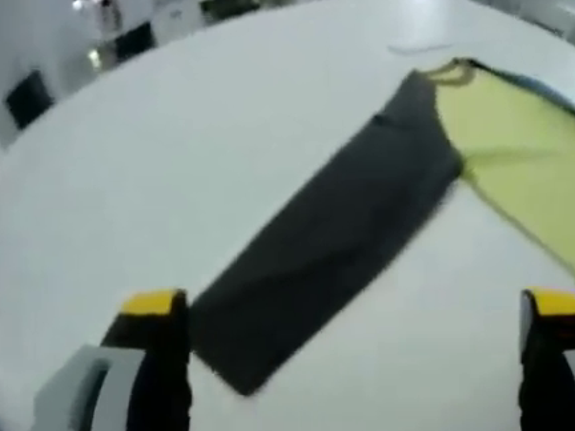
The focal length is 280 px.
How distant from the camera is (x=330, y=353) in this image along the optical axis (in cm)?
18.8

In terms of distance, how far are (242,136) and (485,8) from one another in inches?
42.56

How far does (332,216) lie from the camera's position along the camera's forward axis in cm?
25.3

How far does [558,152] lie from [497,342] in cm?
26.6

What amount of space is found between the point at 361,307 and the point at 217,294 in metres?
0.117

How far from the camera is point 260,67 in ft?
1.591

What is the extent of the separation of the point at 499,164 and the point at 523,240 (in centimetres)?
9.6

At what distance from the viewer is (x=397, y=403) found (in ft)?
0.507

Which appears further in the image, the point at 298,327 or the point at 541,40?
the point at 541,40

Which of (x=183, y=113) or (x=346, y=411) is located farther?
(x=183, y=113)

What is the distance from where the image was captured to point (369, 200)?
0.255m

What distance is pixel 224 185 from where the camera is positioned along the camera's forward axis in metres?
0.310

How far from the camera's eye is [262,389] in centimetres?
18.1

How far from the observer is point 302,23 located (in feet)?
2.096

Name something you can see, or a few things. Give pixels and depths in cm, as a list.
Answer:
- grey sleeve [329, 242]: 23.8 cm

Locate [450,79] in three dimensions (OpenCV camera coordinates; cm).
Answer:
(25.2, -21.4, 35.4)

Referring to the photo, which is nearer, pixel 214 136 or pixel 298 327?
pixel 298 327

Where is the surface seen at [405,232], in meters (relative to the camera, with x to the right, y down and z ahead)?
(0.101, 0.016, 0.231)
